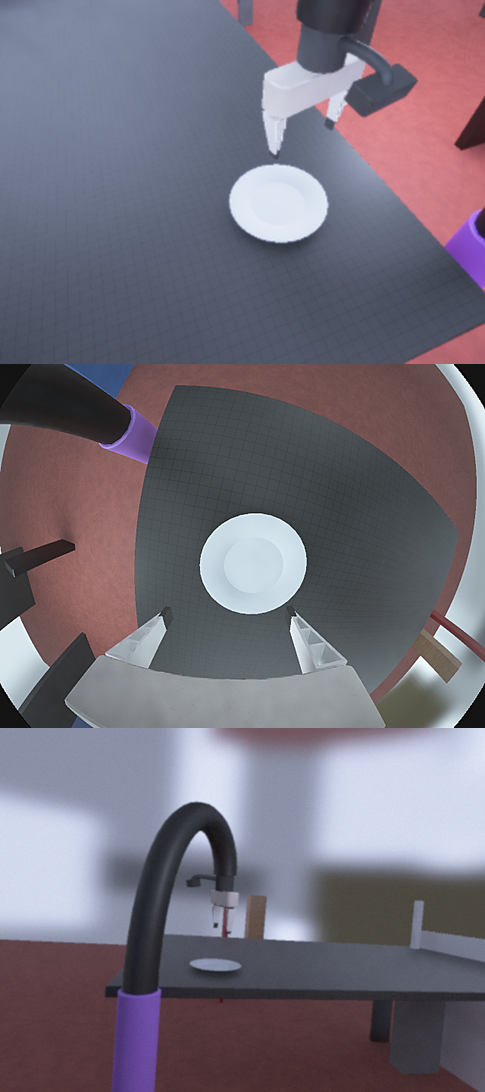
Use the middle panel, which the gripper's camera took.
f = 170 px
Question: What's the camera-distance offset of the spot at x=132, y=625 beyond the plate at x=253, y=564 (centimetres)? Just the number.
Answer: 85.8

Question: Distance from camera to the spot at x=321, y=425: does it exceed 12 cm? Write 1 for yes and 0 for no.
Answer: 1

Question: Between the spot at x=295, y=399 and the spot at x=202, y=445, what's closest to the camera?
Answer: spot at x=202, y=445

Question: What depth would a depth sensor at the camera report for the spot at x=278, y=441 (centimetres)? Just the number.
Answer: 23.5

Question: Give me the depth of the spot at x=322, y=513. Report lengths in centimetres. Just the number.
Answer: 26.6

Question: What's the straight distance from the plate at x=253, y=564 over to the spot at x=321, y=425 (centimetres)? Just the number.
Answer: 27.0

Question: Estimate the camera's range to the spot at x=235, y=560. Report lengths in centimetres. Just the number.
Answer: 27.5

